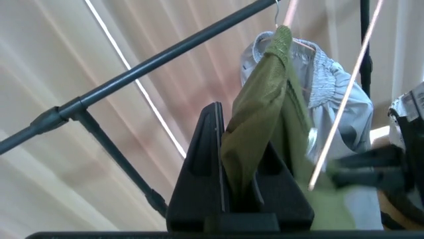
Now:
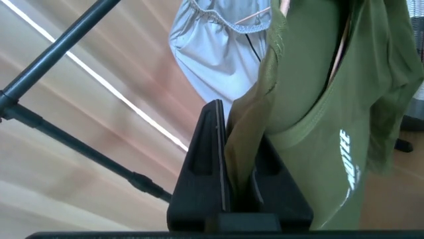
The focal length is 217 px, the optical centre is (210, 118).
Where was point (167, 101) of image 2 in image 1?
[193, 125]
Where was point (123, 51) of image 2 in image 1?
[171, 73]
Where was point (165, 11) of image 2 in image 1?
[217, 49]
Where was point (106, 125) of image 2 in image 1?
[134, 132]
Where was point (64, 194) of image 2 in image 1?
[76, 183]
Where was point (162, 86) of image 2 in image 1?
[193, 111]
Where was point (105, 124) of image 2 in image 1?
[132, 130]
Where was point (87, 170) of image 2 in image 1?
[103, 166]
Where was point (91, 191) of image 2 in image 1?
[99, 186]
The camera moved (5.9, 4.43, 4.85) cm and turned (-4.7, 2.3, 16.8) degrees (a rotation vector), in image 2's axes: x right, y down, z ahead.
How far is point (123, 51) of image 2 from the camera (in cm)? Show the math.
Match in image 1: (171, 73)
Lens distortion: small
With the camera's turn undone = (171, 73) rotated by (4.7, -2.3, -16.8) degrees = (147, 69)
Parallax in x = 147 - 123 = 24 px
Pixels from centre = 147 - 210 = -63 px
Depth = (focal length * move right - pixels from centre * move ahead) / parallax = (217 * 5.9 - (-63) * 4.85) / 24 = (1280.3 - (-305.55)) / 24 = 1585.85 / 24 = 66.1 cm
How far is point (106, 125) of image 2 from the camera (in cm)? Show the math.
Match in image 1: (134, 132)
Lens distortion: small
With the camera's turn undone = (134, 132) rotated by (4.7, -2.3, -16.8) degrees = (129, 137)
Parallax in x = 129 - 106 = 23 px
Pixels from centre = 129 - 210 = -81 px
Depth = (focal length * move right - pixels from centre * move ahead) / parallax = (217 * 5.9 - (-81) * 4.85) / 23 = (1280.3 - (-392.85)) / 23 = 1673.15 / 23 = 72.7 cm
